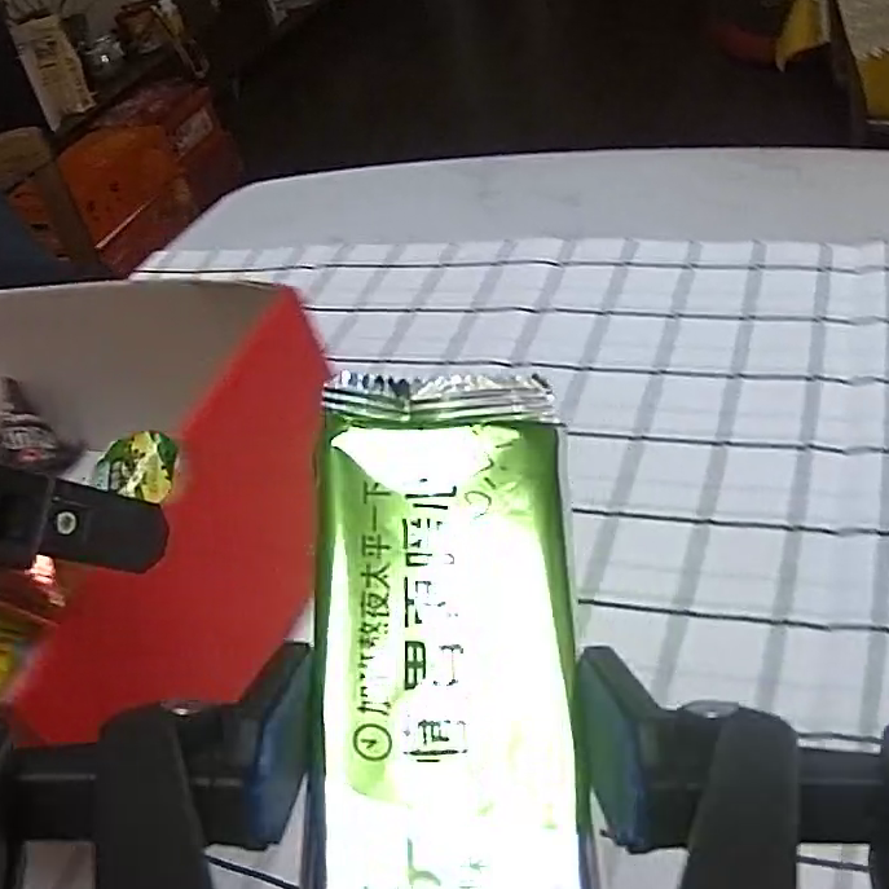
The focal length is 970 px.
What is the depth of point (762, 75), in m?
2.36
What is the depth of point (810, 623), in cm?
33.3
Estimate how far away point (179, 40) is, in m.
2.81
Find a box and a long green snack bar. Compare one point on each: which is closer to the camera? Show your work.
Box: pixel (228, 405), depth ~ 34.8 cm
Long green snack bar: pixel (452, 796), depth ~ 12.1 cm
Comparison: 12.1 < 34.8
Answer: long green snack bar
